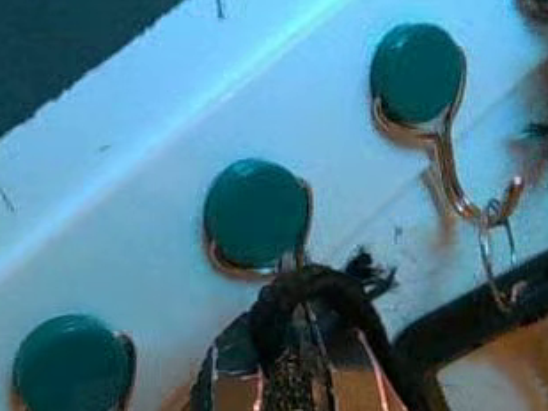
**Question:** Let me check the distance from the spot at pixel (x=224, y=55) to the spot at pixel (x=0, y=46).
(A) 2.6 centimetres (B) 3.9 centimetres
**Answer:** (B)

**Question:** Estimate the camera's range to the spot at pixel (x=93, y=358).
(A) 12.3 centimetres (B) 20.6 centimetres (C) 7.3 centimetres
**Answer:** (A)

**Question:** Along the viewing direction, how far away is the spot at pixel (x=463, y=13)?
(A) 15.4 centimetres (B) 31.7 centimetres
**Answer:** (A)

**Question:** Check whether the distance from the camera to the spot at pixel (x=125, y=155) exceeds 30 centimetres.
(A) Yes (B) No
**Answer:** (B)

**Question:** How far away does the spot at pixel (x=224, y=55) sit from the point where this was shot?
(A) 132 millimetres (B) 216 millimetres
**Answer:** (A)

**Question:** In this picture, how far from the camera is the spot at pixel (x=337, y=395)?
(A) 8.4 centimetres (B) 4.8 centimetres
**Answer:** (A)

